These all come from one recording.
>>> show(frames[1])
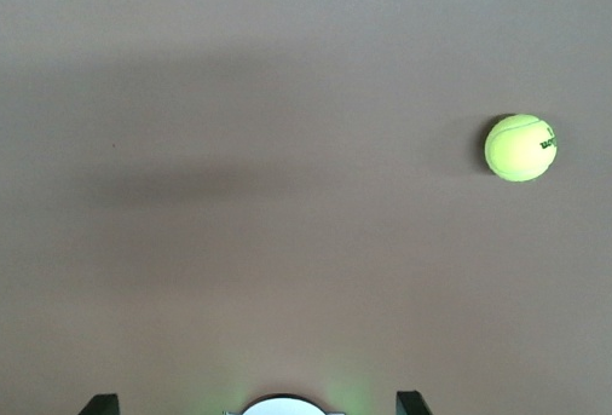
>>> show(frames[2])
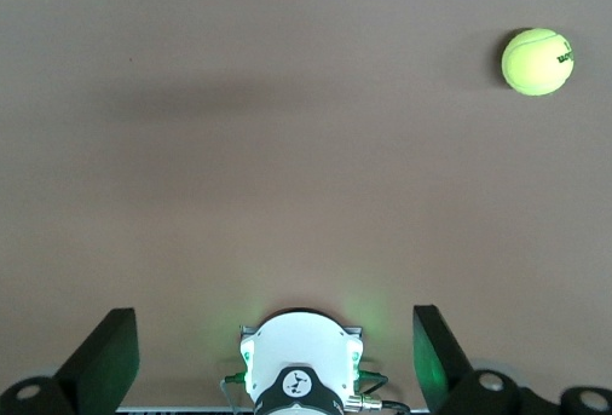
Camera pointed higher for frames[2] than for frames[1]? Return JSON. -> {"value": "no"}
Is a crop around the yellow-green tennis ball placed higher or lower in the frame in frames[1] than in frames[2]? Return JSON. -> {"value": "lower"}
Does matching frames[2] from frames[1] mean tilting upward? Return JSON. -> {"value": "no"}
